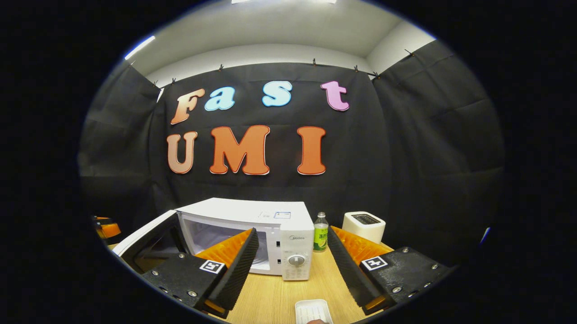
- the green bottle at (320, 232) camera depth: 47.5 cm.
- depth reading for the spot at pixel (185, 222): 30.5 cm.
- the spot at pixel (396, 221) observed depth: 65.4 cm.
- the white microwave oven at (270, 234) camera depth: 29.6 cm.
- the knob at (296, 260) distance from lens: 27.3 cm.
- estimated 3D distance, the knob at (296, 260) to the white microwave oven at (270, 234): 9.9 cm.
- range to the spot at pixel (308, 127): 77.9 cm.
